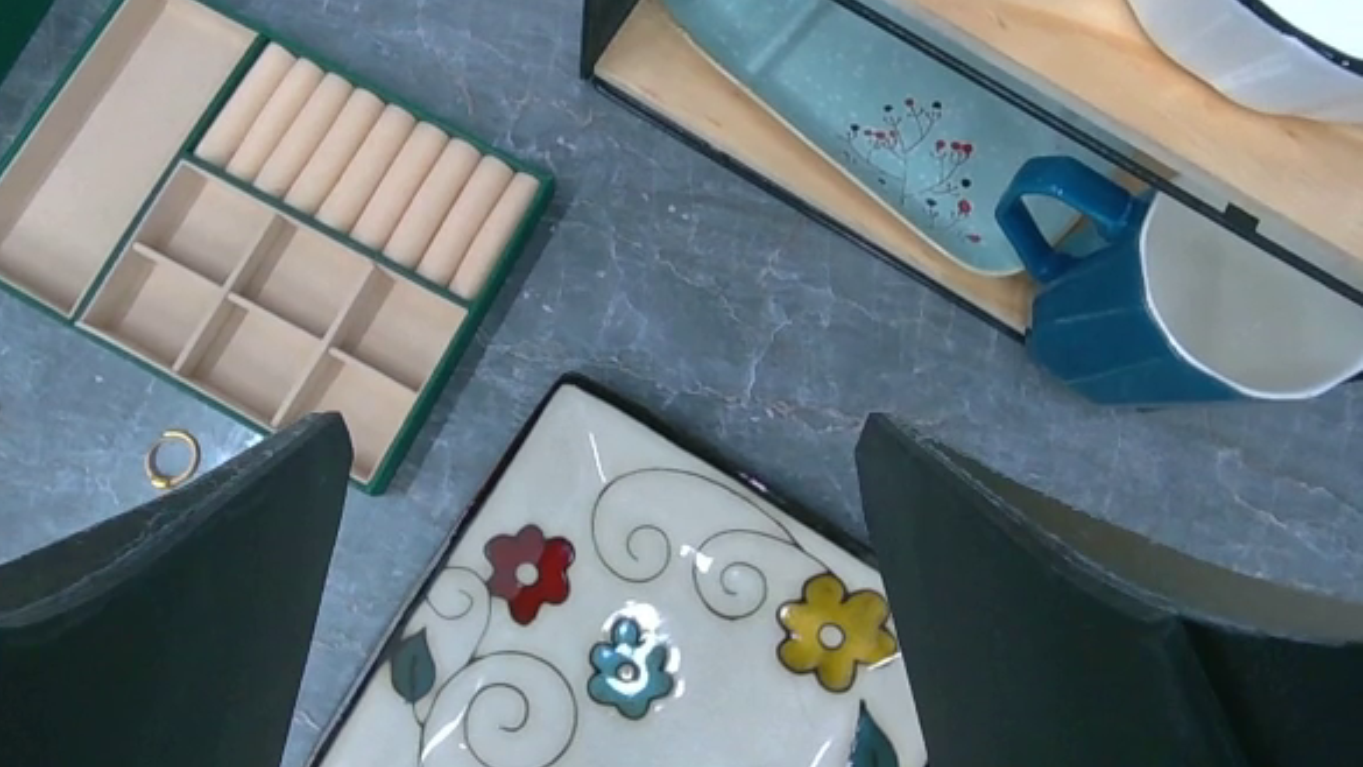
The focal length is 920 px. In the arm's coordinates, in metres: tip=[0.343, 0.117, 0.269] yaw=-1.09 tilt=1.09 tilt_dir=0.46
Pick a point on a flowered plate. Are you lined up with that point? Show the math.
Flowered plate: pixel (641, 667)
Going straight down, the gripper lands at: (587, 490)
Offset right in the image ≈ 0.022 m
Offset up in the image ≈ -0.072 m
Image right, in the arm's axes = (cos(yaw), sin(yaw)) = (cos(-1.09), sin(-1.09)) = (0.462, -0.887)
Image up, in the arm's axes = (-sin(yaw), cos(yaw)) = (0.887, 0.462)
Move = offset right * image right + offset up * image up = 0.022 * (0.462, -0.887) + (-0.072) * (0.887, 0.462) = (-0.054, -0.053) m
Goal = tip + move = (0.343, 0.117) + (-0.054, -0.053) = (0.289, 0.064) m
Distance to move = sqrt((-0.054)^2 + (-0.053)^2) = 0.076 m
Lined up (within 0.02 m)? 0.076 >= 0.02, so no
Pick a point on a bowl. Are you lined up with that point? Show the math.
Bowl: pixel (1205, 10)
Going straight down, the gripper lands at: (587, 490)
Offset right in the image ≈ 0.155 m
Offset up in the image ≈ 0.111 m
Image right, in the arm's axes = (cos(yaw), sin(yaw)) = (cos(-1.09), sin(-1.09)) = (0.462, -0.887)
Image up, in the arm's axes = (-sin(yaw), cos(yaw)) = (0.887, 0.462)
Move = offset right * image right + offset up * image up = 0.155 * (0.462, -0.887) + 0.111 * (0.887, 0.462) = (0.170, -0.086) m
Goal = tip + move = (0.343, 0.117) + (0.170, -0.086) = (0.513, 0.031) m
Distance to move = sqrt(0.170^2 + (-0.086)^2) = 0.191 m
Lined up (within 0.02 m)? 0.191 >= 0.02, so no
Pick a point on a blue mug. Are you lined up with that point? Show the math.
Blue mug: pixel (1173, 313)
Going straight down, the gripper lands at: (587, 490)
Offset right in the image ≈ 0.186 m
Offset up in the image ≈ 0.050 m
Image right, in the arm's axes = (cos(yaw), sin(yaw)) = (cos(-1.09), sin(-1.09)) = (0.462, -0.887)
Image up, in the arm's axes = (-sin(yaw), cos(yaw)) = (0.887, 0.462)
Move = offset right * image right + offset up * image up = 0.186 * (0.462, -0.887) + 0.050 * (0.887, 0.462) = (0.130, -0.142) m
Goal = tip + move = (0.343, 0.117) + (0.130, -0.142) = (0.473, -0.025) m
Distance to move = sqrt(0.130^2 + (-0.142)^2) = 0.193 m
Lined up (within 0.02 m)? 0.193 >= 0.02, so no
